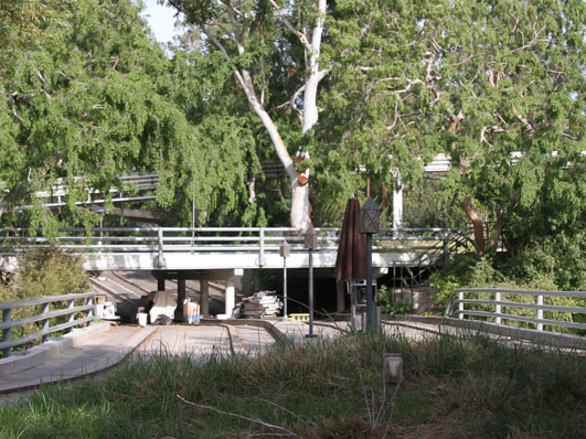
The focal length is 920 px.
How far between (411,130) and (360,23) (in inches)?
261

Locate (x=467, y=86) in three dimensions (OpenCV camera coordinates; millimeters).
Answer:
(5566, -4244, 29286)

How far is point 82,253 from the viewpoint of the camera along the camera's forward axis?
33063 mm

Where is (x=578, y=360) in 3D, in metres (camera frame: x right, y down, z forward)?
(3.26, 1.60, 10.60)

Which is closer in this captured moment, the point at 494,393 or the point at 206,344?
the point at 494,393

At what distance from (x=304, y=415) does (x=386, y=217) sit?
37.1 meters

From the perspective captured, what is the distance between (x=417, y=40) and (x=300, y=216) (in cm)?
1124

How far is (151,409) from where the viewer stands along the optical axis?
930 cm

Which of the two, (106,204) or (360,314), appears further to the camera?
(106,204)

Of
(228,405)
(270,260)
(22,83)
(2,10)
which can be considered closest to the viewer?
(228,405)

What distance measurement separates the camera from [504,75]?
29863mm

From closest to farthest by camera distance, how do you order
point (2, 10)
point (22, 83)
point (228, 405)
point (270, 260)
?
point (228, 405)
point (2, 10)
point (22, 83)
point (270, 260)

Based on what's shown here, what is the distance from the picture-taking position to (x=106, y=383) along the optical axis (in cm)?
1031

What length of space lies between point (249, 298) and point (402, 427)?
30.7m

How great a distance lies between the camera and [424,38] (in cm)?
3105

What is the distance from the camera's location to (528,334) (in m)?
18.3

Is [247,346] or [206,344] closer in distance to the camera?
[247,346]

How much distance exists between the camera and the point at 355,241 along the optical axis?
19723mm

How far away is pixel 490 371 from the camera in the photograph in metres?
10.8

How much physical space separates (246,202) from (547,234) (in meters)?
18.2

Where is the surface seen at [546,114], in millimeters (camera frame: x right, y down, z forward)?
(7753, -3220, 28051)

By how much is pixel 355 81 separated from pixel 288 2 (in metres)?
11.7

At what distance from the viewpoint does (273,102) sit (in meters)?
45.2
